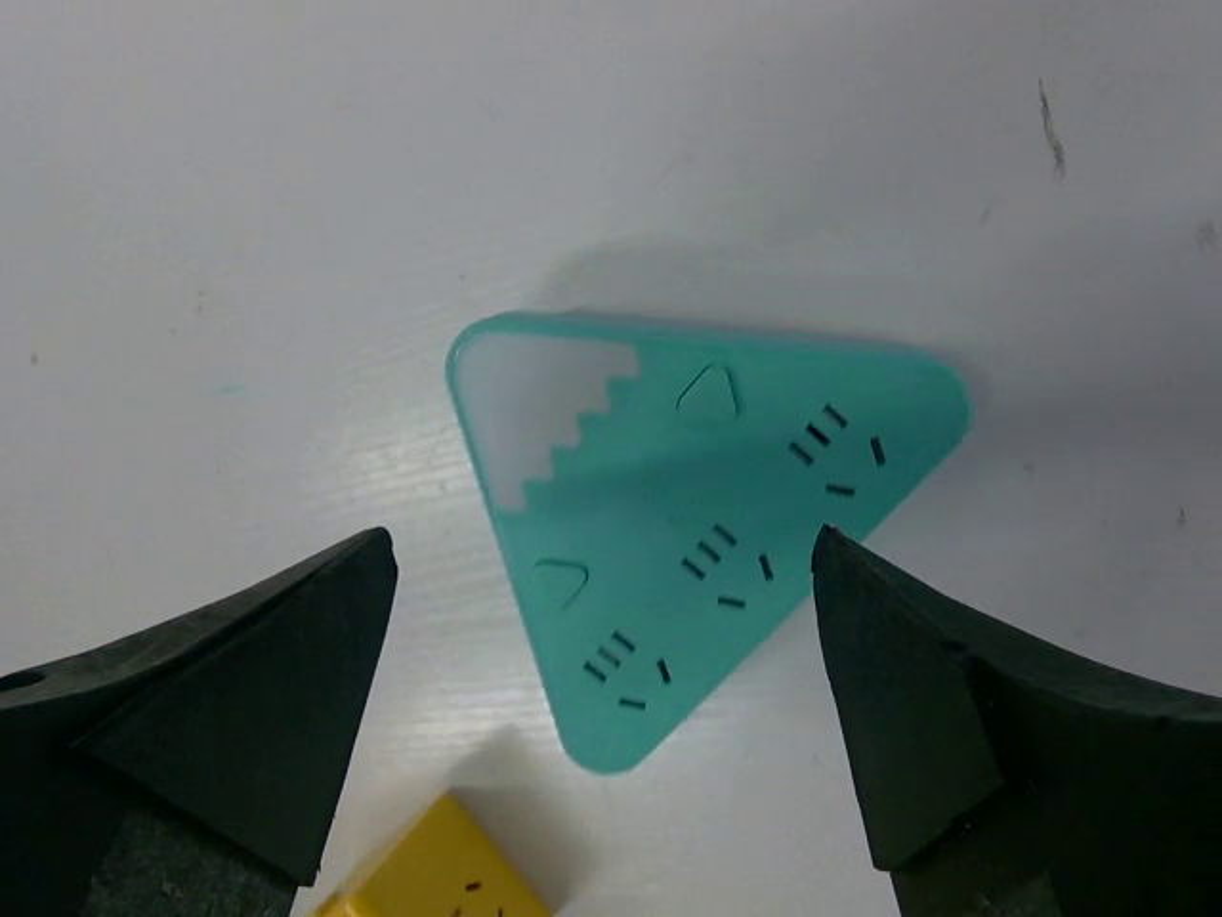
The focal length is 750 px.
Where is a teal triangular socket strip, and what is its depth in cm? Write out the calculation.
Position in the image: (705, 535)
Edge pixels: (504, 561), (968, 414)
Apparent span = √((968 − 504)² + (561 − 414)²) = 487 px
Real span ≈ 12.7 cm
Distance from the camera = focal length × real span ÷ apparent span = 750 × 12.7 ÷ 487 = 19.6 cm
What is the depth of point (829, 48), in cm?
21.3
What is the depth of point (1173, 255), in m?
0.20
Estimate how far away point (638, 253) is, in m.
0.23
